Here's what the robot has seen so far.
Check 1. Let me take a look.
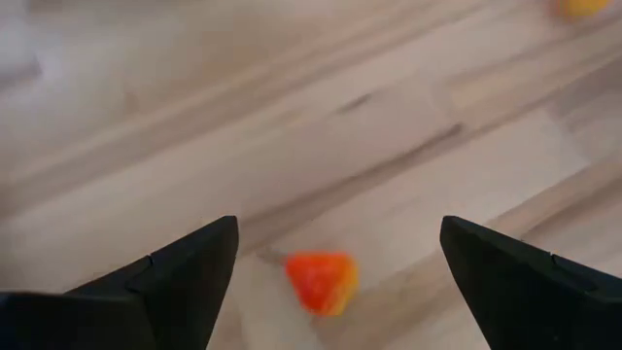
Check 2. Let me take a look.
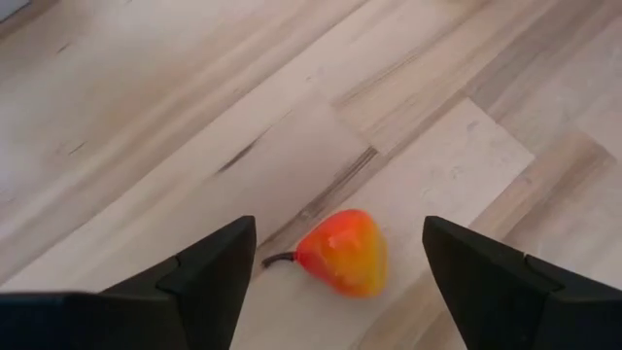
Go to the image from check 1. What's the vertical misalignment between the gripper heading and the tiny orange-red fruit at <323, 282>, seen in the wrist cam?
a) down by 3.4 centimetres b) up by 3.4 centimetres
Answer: a
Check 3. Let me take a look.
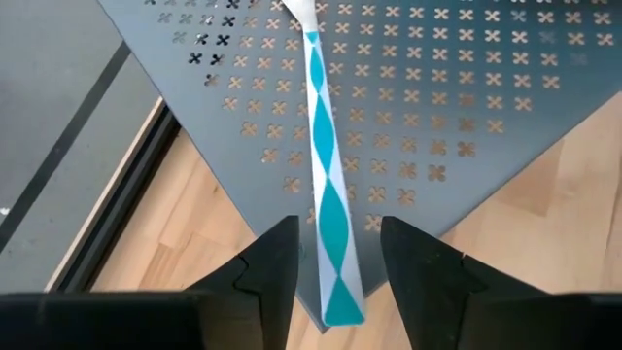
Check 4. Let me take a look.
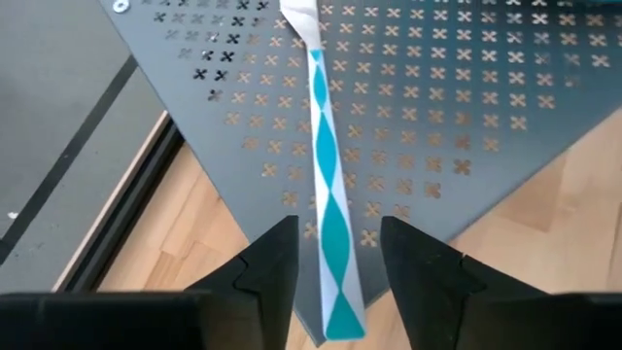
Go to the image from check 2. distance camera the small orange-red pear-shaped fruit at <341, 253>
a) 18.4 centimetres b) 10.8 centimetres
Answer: b
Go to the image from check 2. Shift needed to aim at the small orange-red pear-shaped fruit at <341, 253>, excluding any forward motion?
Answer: Left by 0.0 centimetres / down by 0.6 centimetres
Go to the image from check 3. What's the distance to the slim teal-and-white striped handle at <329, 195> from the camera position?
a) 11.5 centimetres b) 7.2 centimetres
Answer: a
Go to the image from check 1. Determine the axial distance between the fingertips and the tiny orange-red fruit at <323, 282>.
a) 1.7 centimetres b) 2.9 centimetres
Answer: a
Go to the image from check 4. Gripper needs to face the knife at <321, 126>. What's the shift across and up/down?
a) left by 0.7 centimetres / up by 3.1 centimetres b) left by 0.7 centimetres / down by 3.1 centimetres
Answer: a
